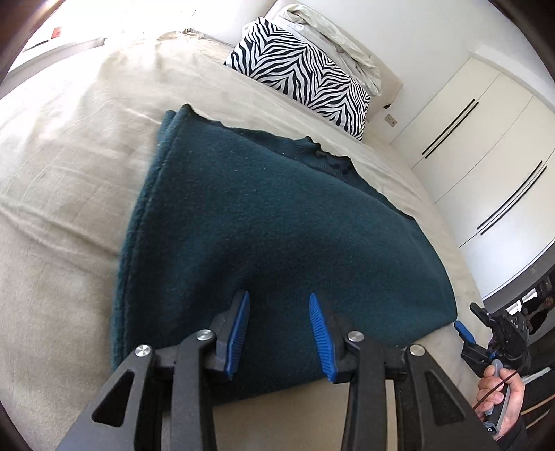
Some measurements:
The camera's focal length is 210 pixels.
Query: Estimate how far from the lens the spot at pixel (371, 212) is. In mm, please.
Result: 268 mm from the camera.
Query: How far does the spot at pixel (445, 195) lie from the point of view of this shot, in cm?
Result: Maybe 149.2 cm.
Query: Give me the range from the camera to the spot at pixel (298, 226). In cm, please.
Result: Close to 17.0 cm.
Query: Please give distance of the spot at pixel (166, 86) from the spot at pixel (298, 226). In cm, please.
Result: About 28.6 cm apart.
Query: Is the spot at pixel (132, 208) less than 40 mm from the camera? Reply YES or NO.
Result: NO.
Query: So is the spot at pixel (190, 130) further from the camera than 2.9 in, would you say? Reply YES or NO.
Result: YES.
